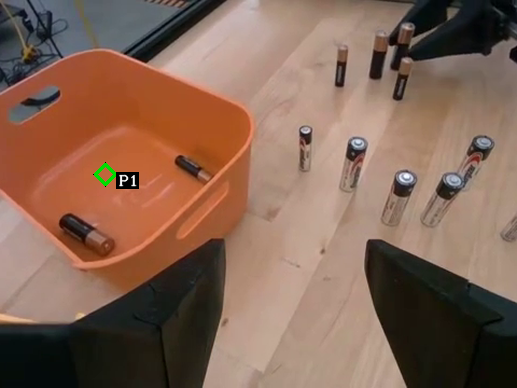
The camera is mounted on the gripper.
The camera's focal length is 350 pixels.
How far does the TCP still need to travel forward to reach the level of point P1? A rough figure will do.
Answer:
About 206 millimetres.
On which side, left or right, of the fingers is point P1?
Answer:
Left.
